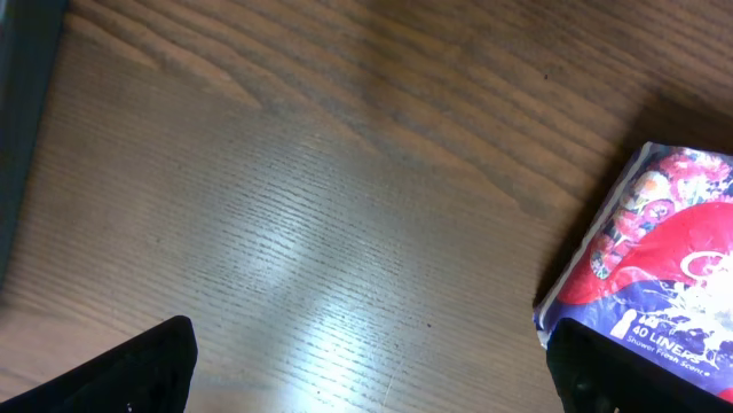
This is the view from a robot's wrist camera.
Tell me the along-axis distance from the gripper's tips to the package at [643, 287]. Use centimeters. Digits only.
6.8
Side of the package at [643, 287] with respect to the end effector: left or right?
right
